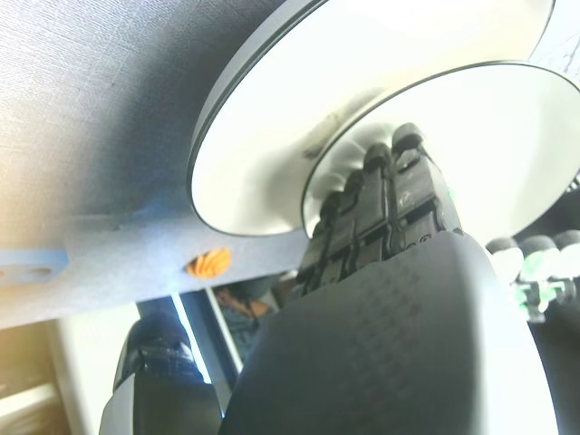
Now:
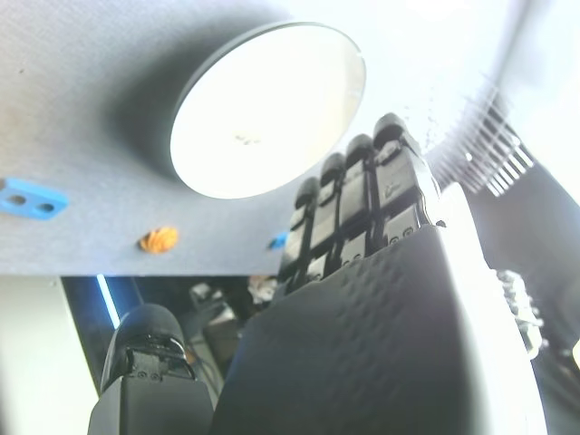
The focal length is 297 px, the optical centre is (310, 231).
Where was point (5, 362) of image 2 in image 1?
[75, 363]
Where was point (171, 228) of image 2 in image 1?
[223, 249]
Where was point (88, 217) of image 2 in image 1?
[110, 261]
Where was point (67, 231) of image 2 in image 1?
[89, 277]
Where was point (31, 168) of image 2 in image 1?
out of view
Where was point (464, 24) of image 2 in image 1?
out of view
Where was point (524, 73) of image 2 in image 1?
out of view
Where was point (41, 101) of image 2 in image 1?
out of view
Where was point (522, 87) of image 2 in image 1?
out of view
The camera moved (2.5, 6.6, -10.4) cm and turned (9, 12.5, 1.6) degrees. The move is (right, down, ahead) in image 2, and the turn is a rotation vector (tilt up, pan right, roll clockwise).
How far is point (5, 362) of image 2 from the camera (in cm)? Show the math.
Match in image 1: (75, 363)
Lens distortion: too large to triangulate
Depth: about 39.4 cm
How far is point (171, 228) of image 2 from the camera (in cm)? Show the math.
Match in image 1: (223, 249)
Lens distortion: small
With the camera's turn undone = (223, 249) rotated by (-9, -12.5, -1.6) degrees = (145, 305)
Parallax in y = 305 - 228 = 77 px
Pixels from centre = 305 - 231 = 74 px
Depth = (focal length * move down - pixels from centre * move ahead) / parallax = (297 * 6.6 - 74 * (-10.4)) / 77 = (1960.2 - (-769.6)) / 77 = 2729.8 / 77 = 35.5 cm
